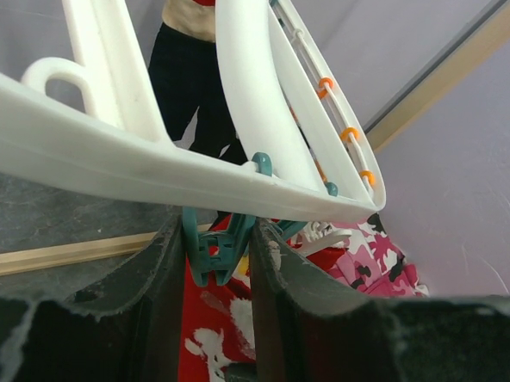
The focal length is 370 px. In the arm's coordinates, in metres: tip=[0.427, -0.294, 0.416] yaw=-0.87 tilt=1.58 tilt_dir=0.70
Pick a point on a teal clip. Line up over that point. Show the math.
Teal clip: pixel (231, 239)
Spot straight below the gripper: below the picture
Error right in the picture ≈ 0.000 m
Error up in the picture ≈ -0.013 m (measured parallel to the ground, though from here the point appears above the landing spot)
Picture right, in the arm's axes = (cos(yaw), sin(yaw)) = (cos(-0.87), sin(-0.87)) = (0.645, -0.764)
Picture up, in the arm's axes = (-sin(yaw), cos(yaw)) = (0.764, 0.645)
Move = error right × picture right + error up × picture up = 0.000 × (0.645, -0.764) + (-0.013) × (0.764, 0.645) = (-0.010, -0.008) m
Target = tip + move = (0.427, -0.294) + (-0.010, -0.008) = (0.417, -0.302) m
Distance to move = √((-0.010)² + (-0.008)²) = 0.013 m
Lined up to begin with (within 0.02 m)? 0.013 < 0.02, so yes
